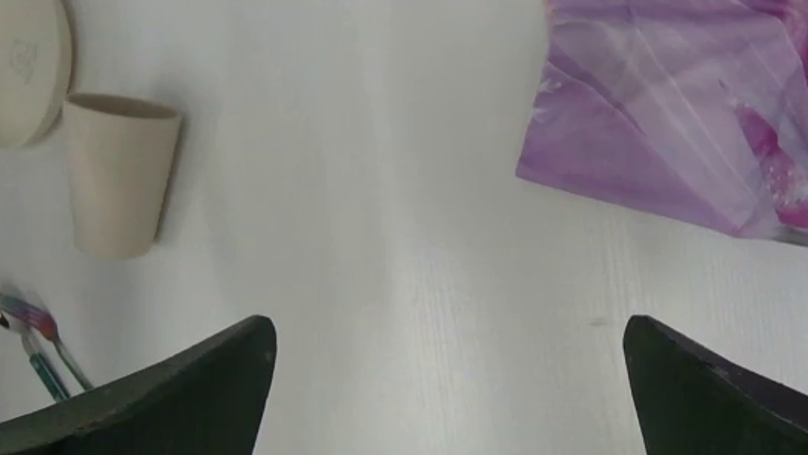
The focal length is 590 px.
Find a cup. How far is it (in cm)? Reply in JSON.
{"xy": [121, 138], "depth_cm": 46.9}
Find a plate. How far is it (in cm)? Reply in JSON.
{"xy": [24, 24], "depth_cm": 61.0}
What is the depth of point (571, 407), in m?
0.38
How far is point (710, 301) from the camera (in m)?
0.34
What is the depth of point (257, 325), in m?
0.14
